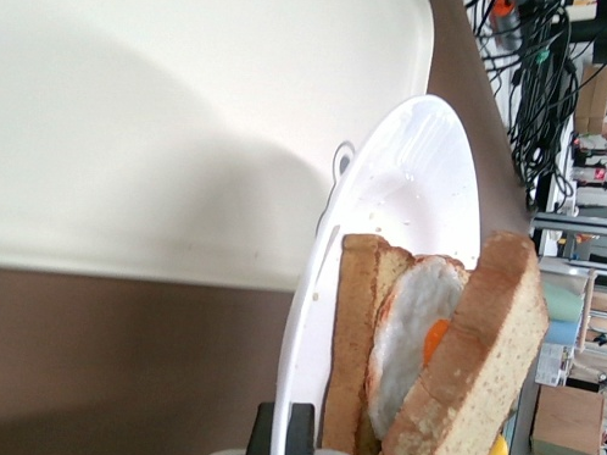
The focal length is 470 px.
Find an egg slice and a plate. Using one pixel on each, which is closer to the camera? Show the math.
Egg slice: pixel (415, 314), depth ≈ 19.8 cm
Plate: pixel (406, 188), depth ≈ 23.7 cm
Depths: 19.8 < 23.7
Closer: egg slice
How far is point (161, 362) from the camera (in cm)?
22.3
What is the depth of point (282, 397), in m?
0.128
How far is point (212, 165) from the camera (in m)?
0.232
